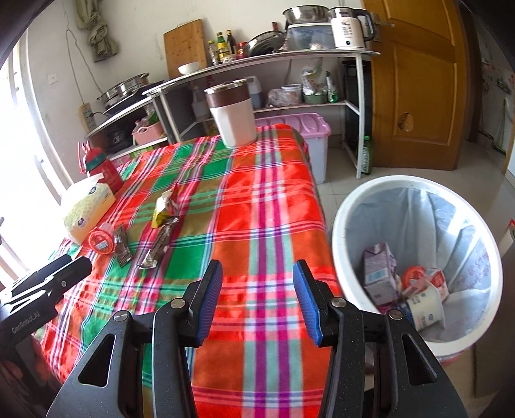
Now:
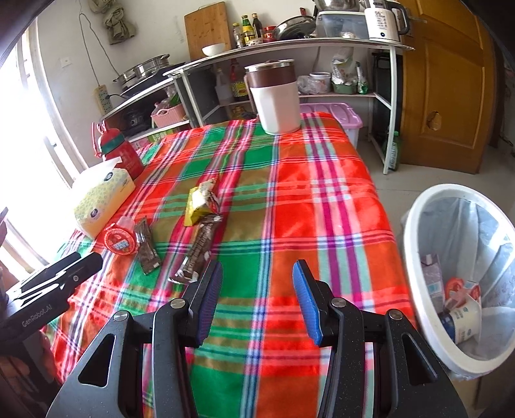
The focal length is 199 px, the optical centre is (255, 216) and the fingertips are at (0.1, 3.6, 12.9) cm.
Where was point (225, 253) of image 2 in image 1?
[180, 246]
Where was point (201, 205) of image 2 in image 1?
[162, 209]
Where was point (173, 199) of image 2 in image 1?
[145, 208]
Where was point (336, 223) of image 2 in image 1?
[268, 217]
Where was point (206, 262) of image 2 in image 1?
[165, 253]
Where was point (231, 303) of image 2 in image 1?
[179, 283]
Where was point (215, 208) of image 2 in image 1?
[173, 212]
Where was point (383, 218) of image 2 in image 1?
[313, 210]
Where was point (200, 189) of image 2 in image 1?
[162, 197]
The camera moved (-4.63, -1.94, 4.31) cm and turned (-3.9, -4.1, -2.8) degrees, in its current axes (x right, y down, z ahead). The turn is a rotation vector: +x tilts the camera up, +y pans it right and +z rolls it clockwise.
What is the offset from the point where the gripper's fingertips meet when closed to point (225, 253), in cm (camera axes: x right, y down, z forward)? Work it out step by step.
Match in image 1: (180, 246)
Lens distortion: too large to triangulate
Depth by eye ≈ 18.7 cm
Right of the camera = (x - centre x) × depth / focal length = (225 - 255) × 18.7 / 199 = -2.8 cm
Down from the camera = (y - centre y) × depth / focal length = (253 - 216) × 18.7 / 199 = 3.5 cm
From the fingertips = (right, down, depth) - fingertips = (-2.8, 3.5, 18.7) - (0.1, 3.6, 12.9) = (-2.9, -0.1, 5.8) cm
Is that point where the fingertips would close? no
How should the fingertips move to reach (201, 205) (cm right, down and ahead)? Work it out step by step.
Match in image 1: (162, 209)
Lens distortion: too large to triangulate
Depth by eye ≈ 20.5 cm
Right of the camera ≈ -5.7 cm
Down from the camera ≈ -1.2 cm
From the fingertips = (right, down, depth) - fingertips = (-5.7, -1.2, 20.5) - (0.1, 3.6, 12.9) = (-5.8, -4.8, 7.6) cm
Is that point where the fingertips would close? no
